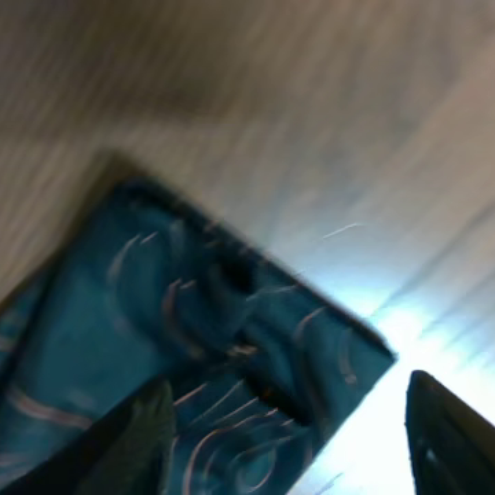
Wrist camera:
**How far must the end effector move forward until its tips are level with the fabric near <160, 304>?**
0.085 m

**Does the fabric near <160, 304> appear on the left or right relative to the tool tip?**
Left

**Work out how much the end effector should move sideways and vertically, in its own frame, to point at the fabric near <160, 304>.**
0.052 m left, 0.027 m down

